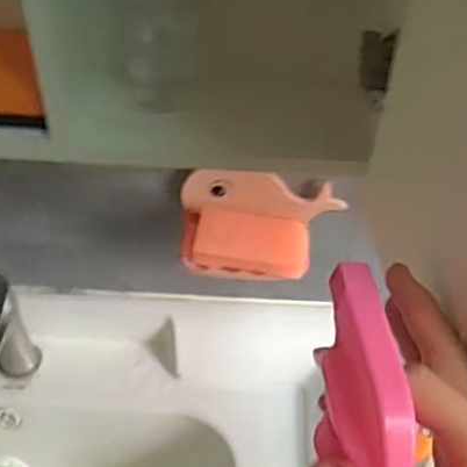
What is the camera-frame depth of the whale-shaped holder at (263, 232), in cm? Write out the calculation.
Edge pixels: (179, 197), (347, 207)
Physical size across the line of sight ≈ 16.3 cm
Apparent size = √((347 - 179)² + (207 - 197)²) = 168 px
Focal length ≈ 680 px
Depth = focal length × physical size / apparent size = 680 × 16.3 / 168 = 66.0 cm
